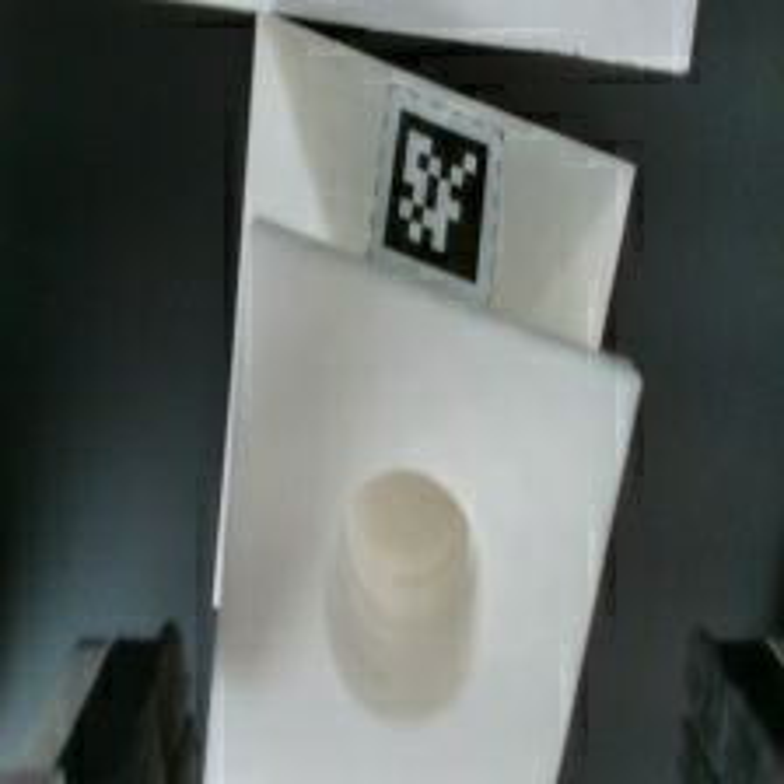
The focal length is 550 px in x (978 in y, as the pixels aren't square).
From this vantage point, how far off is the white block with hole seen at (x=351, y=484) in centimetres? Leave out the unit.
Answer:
8.2
